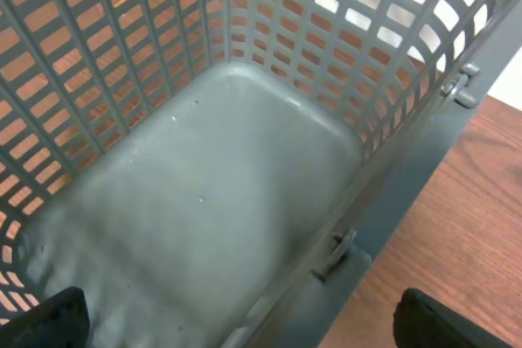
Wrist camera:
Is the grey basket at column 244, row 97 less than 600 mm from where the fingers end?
Yes
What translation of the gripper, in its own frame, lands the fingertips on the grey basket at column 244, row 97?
7 mm right / 52 mm down / 412 mm forward
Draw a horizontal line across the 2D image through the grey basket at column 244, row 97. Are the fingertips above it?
No
